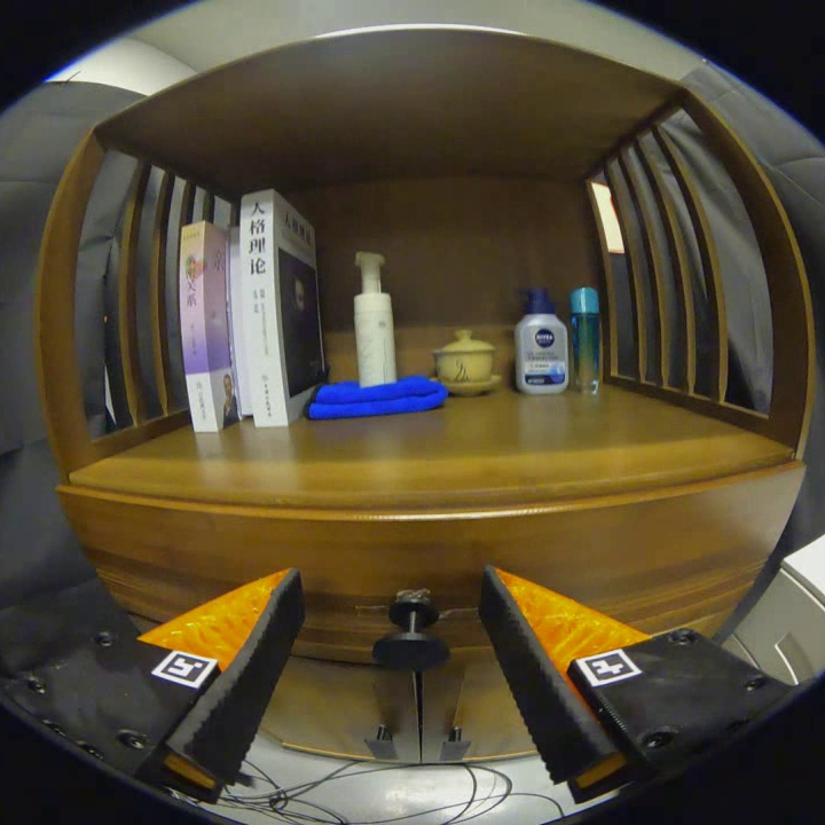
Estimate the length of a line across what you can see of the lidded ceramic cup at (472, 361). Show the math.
True size ≈ 6.8 cm
Edge pixels: (435, 367), (495, 358)
Size in pixels = √((495 - 435)² + (367 - 358)²) = 61 px
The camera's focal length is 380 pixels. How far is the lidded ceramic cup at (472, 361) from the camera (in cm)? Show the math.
Distance = focal length × true size / size in pixels = 380 × 6.8 / 61 = 42.4 cm
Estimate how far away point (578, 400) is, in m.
0.36
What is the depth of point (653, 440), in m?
0.21
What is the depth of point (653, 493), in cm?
15.4
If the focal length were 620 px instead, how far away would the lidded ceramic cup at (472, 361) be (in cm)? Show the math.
Distance = focal length × true size / size in pixels = 620 × 6.8 / 61 = 69.1 cm
